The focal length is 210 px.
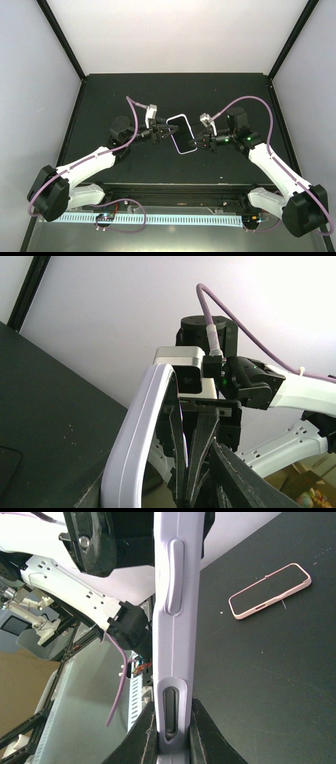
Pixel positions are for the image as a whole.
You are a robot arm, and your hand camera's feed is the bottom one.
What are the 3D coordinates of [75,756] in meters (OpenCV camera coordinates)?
(-0.219, 0.281, 0.499)

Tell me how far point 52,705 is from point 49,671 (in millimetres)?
1570

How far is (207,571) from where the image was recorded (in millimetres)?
654

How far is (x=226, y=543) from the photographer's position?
2.162 feet

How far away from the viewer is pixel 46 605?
1.211m

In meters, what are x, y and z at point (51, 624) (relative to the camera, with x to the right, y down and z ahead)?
(-0.756, -0.088, 1.371)

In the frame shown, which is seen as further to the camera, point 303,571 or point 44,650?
point 44,650

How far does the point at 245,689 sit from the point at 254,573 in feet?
0.987

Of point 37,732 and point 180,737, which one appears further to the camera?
point 37,732

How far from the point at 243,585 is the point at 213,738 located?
496mm

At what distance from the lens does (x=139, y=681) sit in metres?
0.516

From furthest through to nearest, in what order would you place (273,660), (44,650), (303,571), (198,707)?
1. (44,650)
2. (303,571)
3. (273,660)
4. (198,707)

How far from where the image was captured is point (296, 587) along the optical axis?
387 mm

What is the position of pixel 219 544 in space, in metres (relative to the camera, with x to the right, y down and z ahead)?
(0.160, -0.294, 0.660)

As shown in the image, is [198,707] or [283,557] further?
[283,557]

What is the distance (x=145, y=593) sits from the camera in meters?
0.795

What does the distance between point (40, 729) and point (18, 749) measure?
7.5 centimetres

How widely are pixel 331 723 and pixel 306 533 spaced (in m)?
0.427

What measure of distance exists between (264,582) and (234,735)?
0.313 metres

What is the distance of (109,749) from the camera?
1.454ft

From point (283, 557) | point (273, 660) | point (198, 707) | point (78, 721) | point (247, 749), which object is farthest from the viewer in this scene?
point (78, 721)

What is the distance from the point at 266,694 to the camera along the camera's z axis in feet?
1.031

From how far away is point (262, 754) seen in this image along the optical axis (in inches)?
10.66
